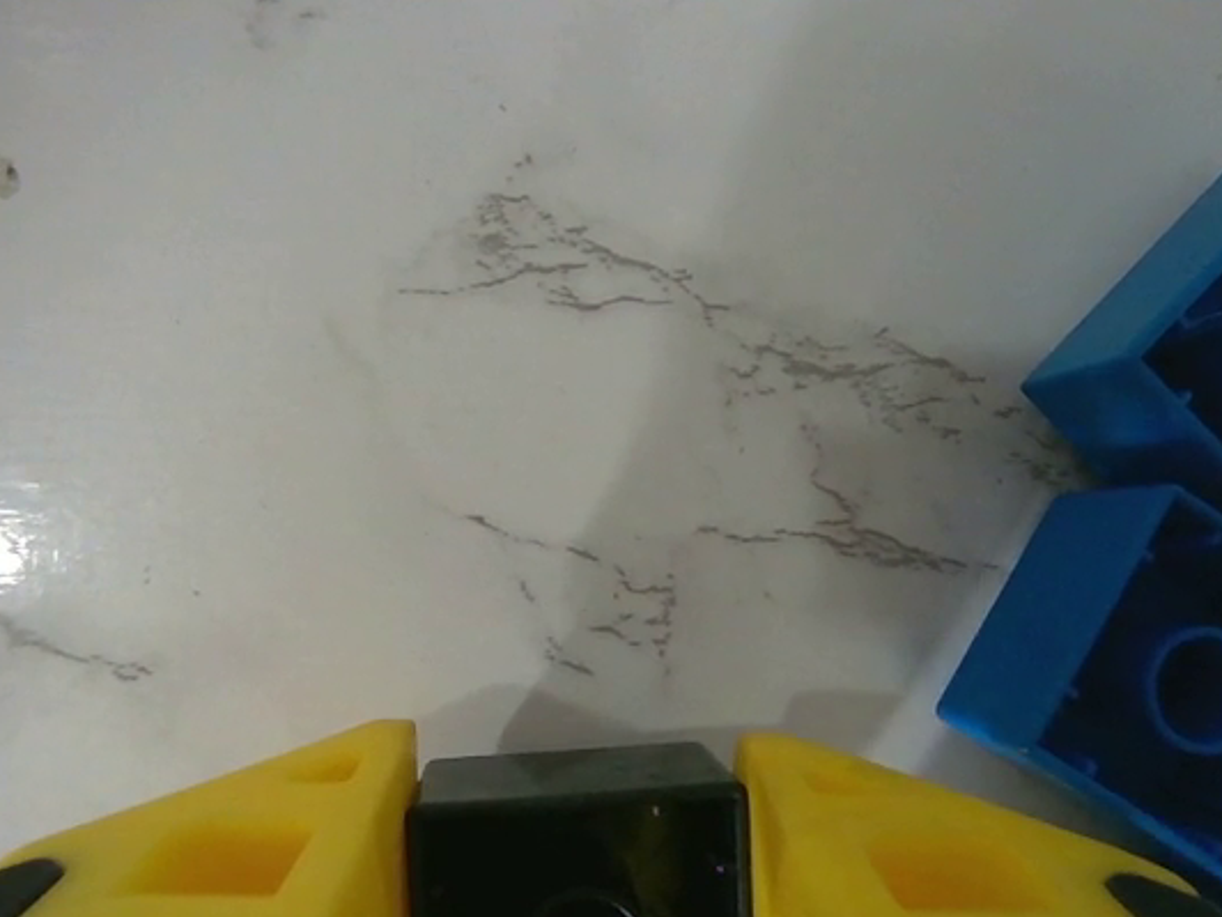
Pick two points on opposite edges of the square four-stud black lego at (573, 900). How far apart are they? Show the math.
Actual span: about 3.1 cm
Opposite edges: (411, 906), (749, 895)
Span in the image = sqrt((749 - 411)^2 + (906 - 895)^2) = 338 px
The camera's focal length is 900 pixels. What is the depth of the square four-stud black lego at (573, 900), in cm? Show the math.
Depth = focal length * actual span / span in the image = 900 * 3.1 / 338 = 8.3 cm
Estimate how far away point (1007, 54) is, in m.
0.117
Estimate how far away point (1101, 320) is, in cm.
10.6
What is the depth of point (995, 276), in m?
0.115
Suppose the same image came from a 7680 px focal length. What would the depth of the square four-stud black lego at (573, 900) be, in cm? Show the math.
Depth = focal length * actual span / span in the image = 7680 * 3.1 / 338 = 70.4 cm
